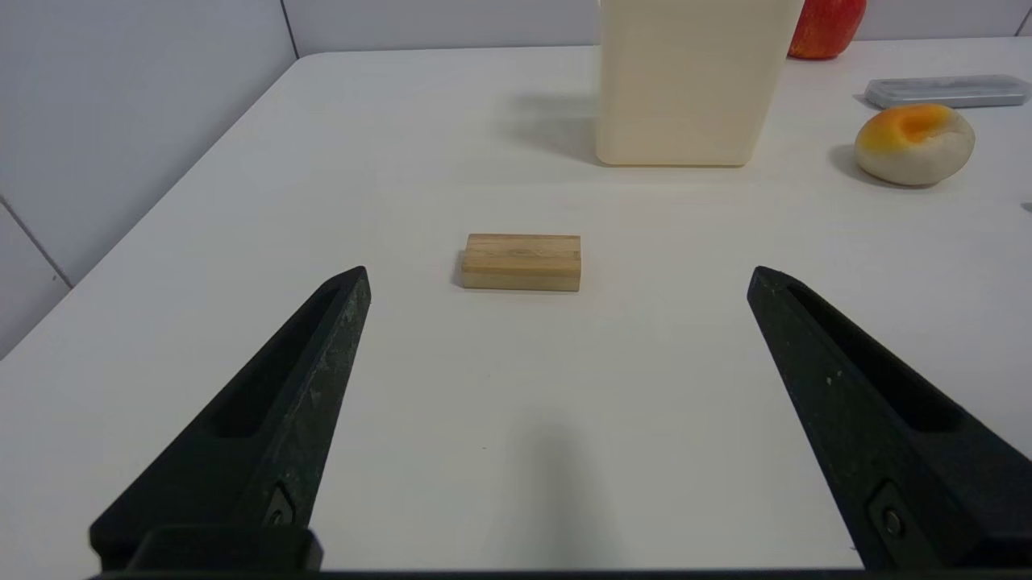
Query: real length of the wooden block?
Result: ~61 mm
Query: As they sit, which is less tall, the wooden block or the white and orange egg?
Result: the wooden block
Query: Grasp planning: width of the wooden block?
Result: ~31 mm
